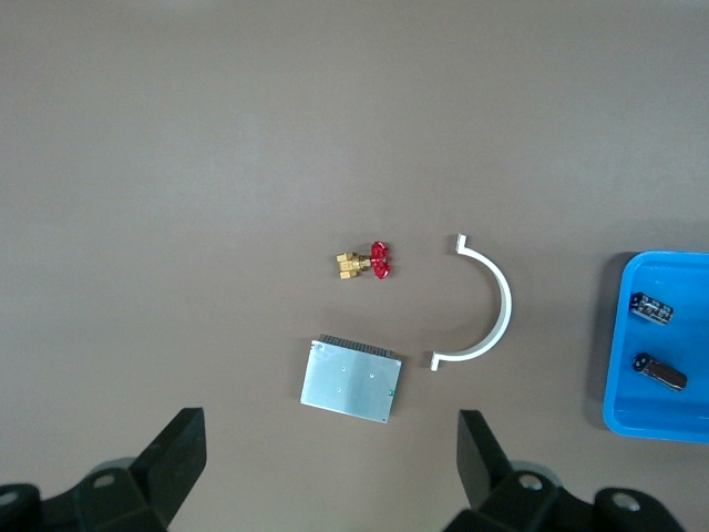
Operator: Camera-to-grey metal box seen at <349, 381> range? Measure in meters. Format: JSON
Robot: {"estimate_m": 0.614}
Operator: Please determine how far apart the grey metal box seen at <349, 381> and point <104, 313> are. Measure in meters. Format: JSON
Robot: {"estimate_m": 0.399}
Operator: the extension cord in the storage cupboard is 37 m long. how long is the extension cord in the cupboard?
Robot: 37 m
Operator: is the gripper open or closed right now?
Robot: the gripper is open, with its two black fingers well apart.
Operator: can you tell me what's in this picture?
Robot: a grey surface with a brass valve with a red handle, a curved white handle-like piece, a silver metal box and a blue tray holding two small dark cylinders, with two black gripper fingers at the bottom edge.
